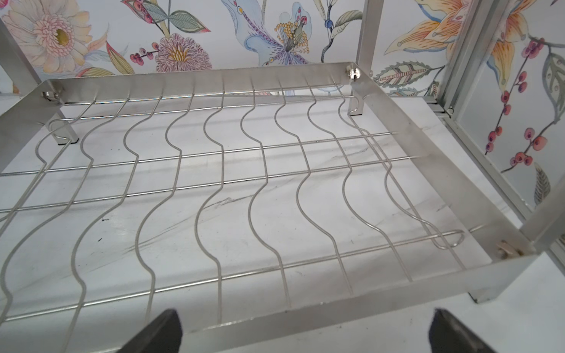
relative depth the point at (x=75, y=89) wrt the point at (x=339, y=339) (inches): 5.4
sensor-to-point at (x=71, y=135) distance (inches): 12.8
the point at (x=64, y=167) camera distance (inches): 11.6
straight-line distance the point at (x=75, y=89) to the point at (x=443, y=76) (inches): 21.3
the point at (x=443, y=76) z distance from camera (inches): 17.2
